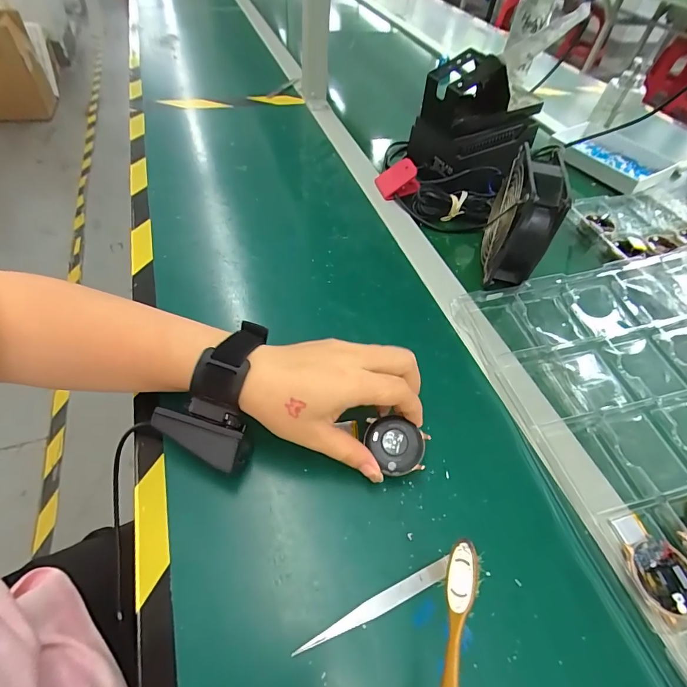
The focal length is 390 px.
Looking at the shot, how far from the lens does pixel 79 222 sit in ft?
5.55

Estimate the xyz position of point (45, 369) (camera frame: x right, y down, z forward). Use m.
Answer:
(-0.207, 0.018, 0.272)

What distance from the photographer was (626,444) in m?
0.33

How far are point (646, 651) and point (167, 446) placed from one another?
1.127 ft

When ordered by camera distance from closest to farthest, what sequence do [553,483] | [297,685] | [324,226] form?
[297,685] → [553,483] → [324,226]

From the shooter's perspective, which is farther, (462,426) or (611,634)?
(462,426)

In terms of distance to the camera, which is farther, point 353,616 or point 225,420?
point 225,420

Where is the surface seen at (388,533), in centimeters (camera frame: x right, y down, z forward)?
(3.1, 13.1, 27.0)

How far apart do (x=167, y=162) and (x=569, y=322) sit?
1.978 ft

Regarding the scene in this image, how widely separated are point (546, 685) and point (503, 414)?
0.582ft

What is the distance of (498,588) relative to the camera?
0.26 meters

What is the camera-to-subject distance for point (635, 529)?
282mm

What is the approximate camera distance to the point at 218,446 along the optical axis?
267 millimetres

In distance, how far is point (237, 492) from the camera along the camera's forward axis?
282 millimetres

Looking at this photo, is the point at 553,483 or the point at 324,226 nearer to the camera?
the point at 553,483

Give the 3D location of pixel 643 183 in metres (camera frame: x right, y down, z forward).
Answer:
(0.472, -0.251, 0.615)

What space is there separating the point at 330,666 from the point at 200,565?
9.7cm

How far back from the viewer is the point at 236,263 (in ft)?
1.43

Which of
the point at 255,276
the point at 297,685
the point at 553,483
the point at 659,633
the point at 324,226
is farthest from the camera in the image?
the point at 324,226

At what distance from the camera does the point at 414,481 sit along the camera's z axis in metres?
0.30

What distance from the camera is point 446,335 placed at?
15.48 inches

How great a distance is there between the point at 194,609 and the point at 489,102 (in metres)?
0.64

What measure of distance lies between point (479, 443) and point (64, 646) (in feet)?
1.13
